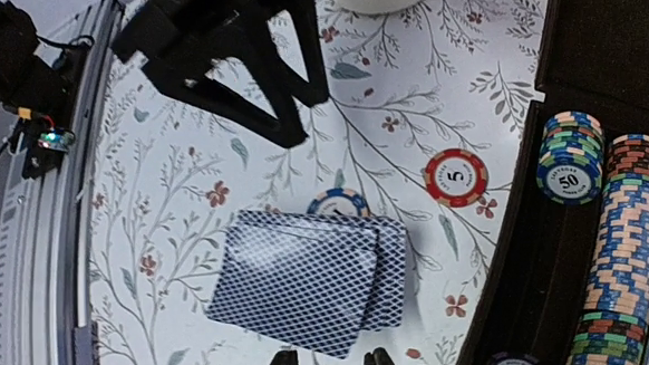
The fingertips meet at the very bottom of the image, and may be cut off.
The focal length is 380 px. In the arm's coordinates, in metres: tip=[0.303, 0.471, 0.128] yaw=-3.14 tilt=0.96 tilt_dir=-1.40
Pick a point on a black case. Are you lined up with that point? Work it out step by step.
Black case: pixel (609, 60)
Where the gripper would land, going straight down: (380, 359)
Offset right in the image ≈ 0.162 m
Offset up in the image ≈ 0.142 m
Image right, in the arm's axes = (cos(yaw), sin(yaw)) = (cos(-3.14), sin(-3.14)) = (-1.000, -0.002)
Image up, in the arm's axes = (-sin(yaw), cos(yaw)) = (0.002, -1.000)
Move = offset right * image right + offset up * image up = 0.162 * (-1.000, -0.002) + 0.142 * (0.002, -1.000) = (-0.162, -0.142) m
New position = tip + move = (0.303, 0.471) + (-0.162, -0.142) = (0.141, 0.329) m
Distance to move = sqrt((-0.162)^2 + (-0.142)^2) = 0.215 m
Lined up (within 0.02 m)? 0.215 >= 0.02, so no
